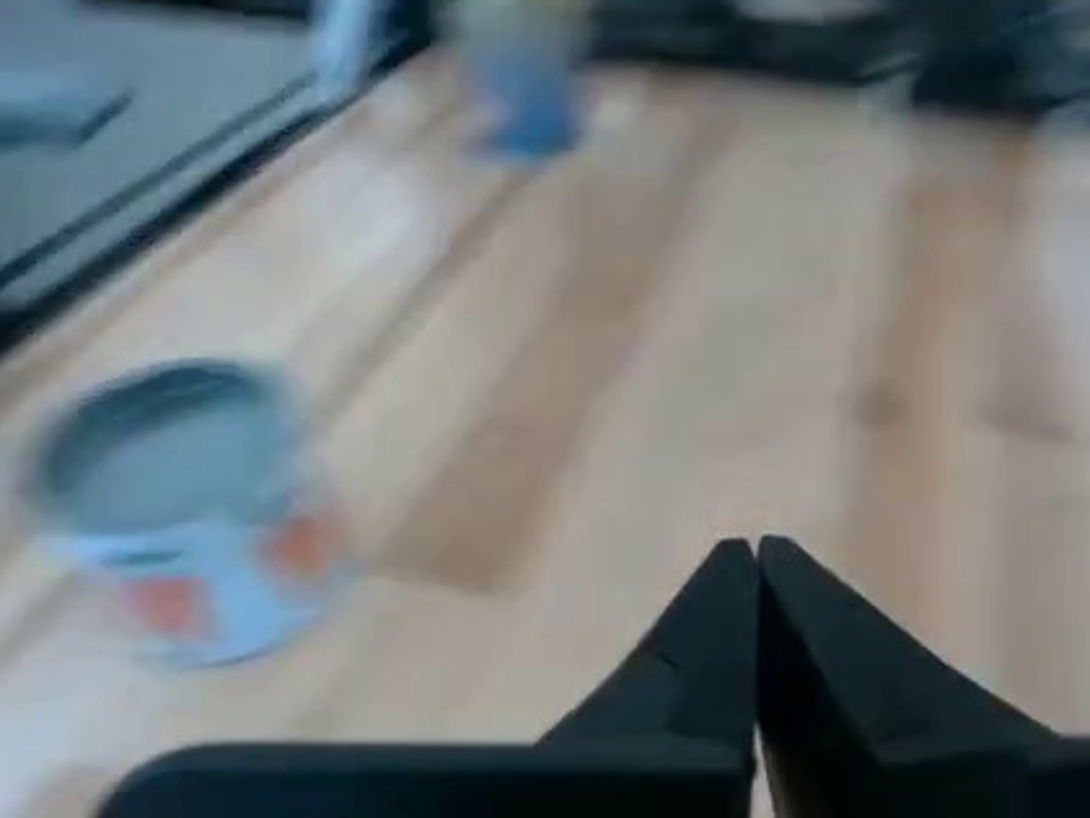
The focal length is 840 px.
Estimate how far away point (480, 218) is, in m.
0.411
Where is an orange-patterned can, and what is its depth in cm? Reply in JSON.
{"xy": [177, 495], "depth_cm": 20.9}
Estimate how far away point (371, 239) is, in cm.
39.6
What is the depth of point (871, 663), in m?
0.070
